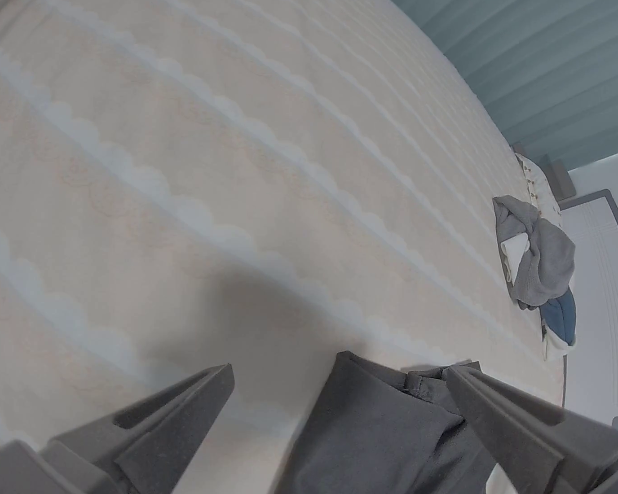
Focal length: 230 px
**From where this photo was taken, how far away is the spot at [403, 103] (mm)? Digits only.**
284

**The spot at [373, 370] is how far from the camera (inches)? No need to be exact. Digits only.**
5

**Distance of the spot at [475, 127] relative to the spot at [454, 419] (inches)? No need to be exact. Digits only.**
27

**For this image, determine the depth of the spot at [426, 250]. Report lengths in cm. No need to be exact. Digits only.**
21

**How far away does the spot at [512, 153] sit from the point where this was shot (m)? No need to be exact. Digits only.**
0.81

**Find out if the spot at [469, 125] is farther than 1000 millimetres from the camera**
No.

